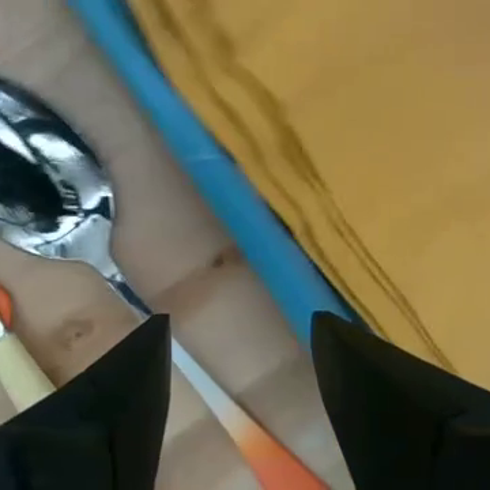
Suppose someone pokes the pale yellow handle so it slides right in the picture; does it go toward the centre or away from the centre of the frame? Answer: Toward the centre.
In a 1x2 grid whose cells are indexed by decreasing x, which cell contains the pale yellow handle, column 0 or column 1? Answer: Column 1.
